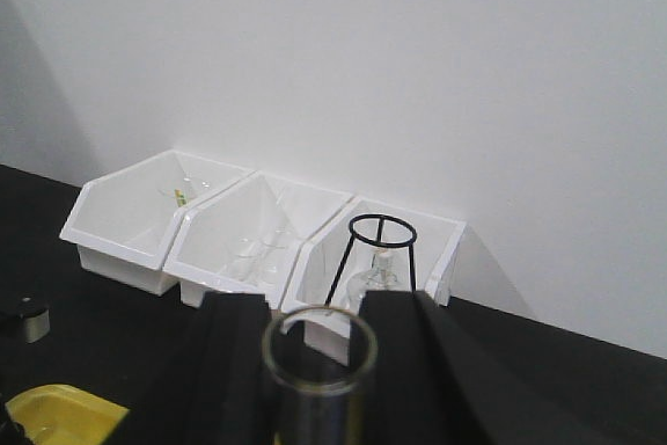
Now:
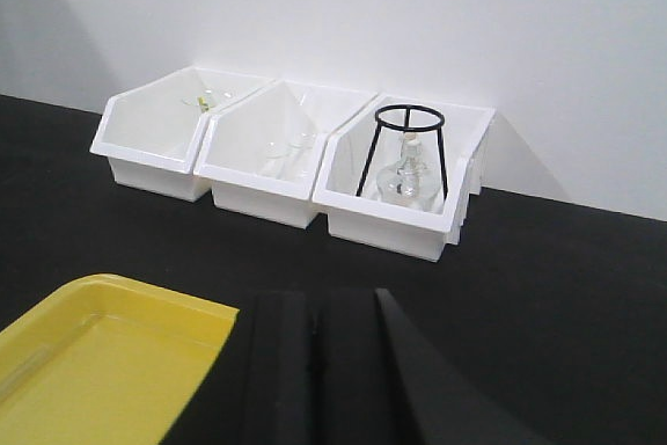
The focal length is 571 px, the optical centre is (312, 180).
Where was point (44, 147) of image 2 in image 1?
[12, 221]
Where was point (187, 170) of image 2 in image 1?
[156, 267]
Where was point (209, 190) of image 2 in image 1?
[176, 284]
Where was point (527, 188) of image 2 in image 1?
[494, 301]
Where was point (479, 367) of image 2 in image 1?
out of view
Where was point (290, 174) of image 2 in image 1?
[260, 269]
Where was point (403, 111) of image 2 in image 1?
[377, 222]
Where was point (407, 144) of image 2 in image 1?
[378, 255]
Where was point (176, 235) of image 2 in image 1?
[139, 335]
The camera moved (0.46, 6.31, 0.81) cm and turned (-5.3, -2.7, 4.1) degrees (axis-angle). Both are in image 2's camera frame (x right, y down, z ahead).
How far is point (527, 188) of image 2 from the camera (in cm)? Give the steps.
Same point in image 1: (494, 301)
Lens distortion: small
Corrected for the turn = (494, 301) rotated by (5.3, 2.7, -4.1) degrees = (528, 234)
Parallax in y = 234 − 188 = 46 px
Pixels from centre = 234 − 180 = 54 px
Depth = (focal length × move down − pixels from centre × move ahead) ÷ parallax = (571 × 6.31 − 54 × 0.81) ÷ 46 = (3603.01 − 43.74) ÷ 46 = 3559.27 ÷ 46 = 77.4 cm
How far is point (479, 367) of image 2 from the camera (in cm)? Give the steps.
Same point in image 1: out of view, so can't triangulate
Depth by eye ≈ 48.9 cm
